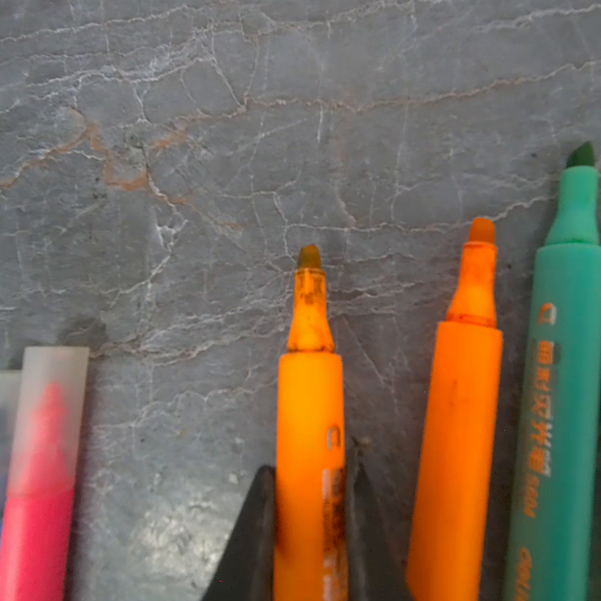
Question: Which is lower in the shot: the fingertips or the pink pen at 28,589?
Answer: The pink pen at 28,589 is lower in the shot.

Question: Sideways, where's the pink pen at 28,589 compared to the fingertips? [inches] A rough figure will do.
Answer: The lateral shift required before the jaws line up with the pink pen at 28,589 is 3 in to the left.

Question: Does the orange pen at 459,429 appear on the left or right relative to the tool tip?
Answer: Relative to the gripper, the orange pen at 459,429 is on the right.

